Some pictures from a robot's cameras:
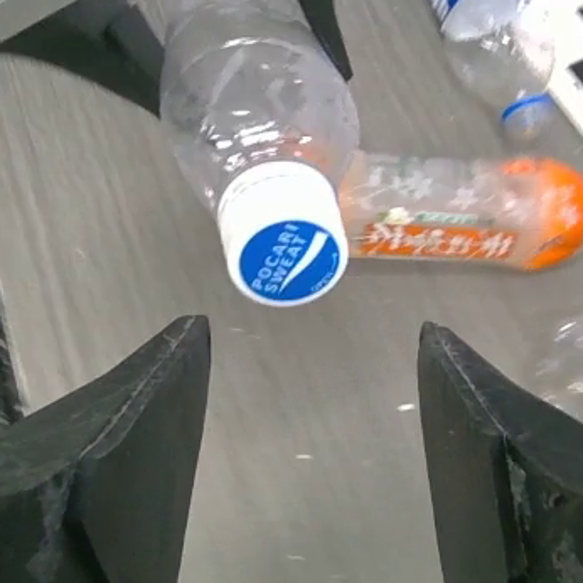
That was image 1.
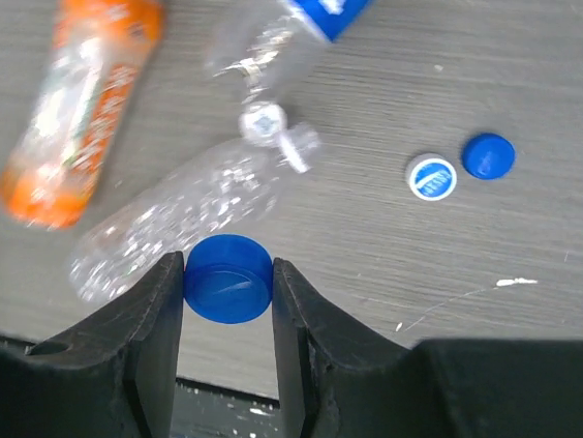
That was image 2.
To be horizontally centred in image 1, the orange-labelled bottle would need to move left.
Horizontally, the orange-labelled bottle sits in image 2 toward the left.
